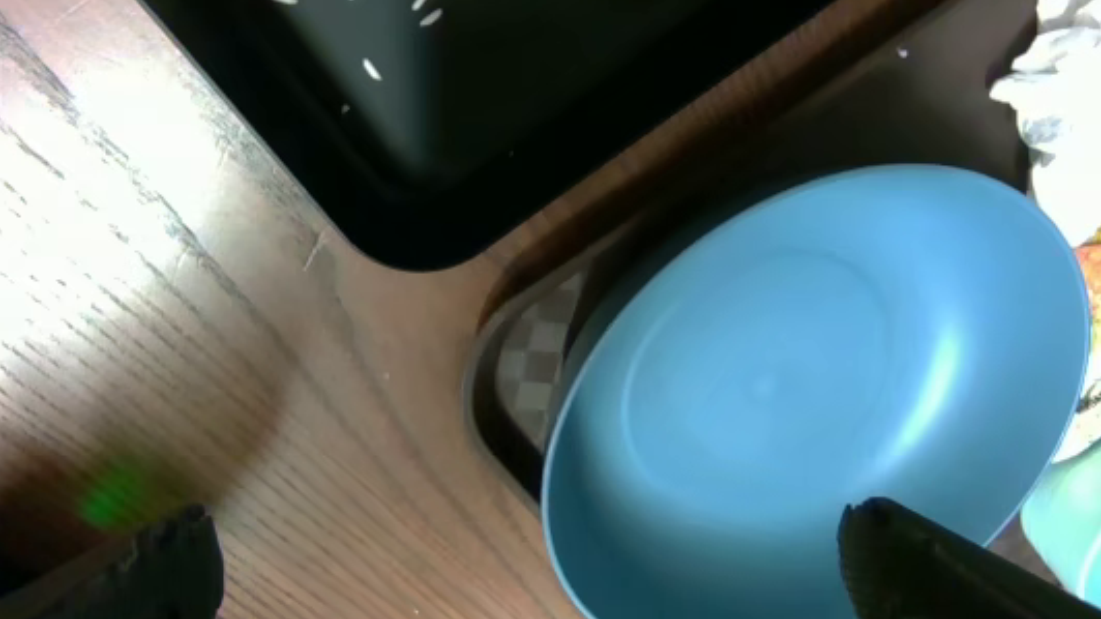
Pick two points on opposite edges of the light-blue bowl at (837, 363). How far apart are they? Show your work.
True span ≈ 19.6 cm
Edge pixels: (563, 581), (1062, 241)
Span in the image = √((1062 − 563)² + (581 − 241)²) = 604 px
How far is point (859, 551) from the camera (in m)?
0.09
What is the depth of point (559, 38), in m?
0.20
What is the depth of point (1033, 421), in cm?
25.3
